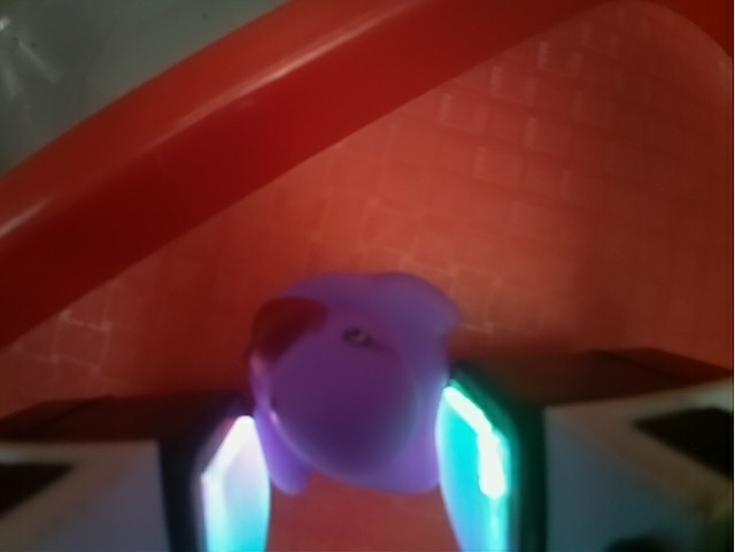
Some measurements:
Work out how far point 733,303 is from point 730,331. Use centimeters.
I get 0.6 cm.
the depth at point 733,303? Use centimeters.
It's roughly 6.6 cm from the lens.
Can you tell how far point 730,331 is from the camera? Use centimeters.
About 6.6 cm from the camera.
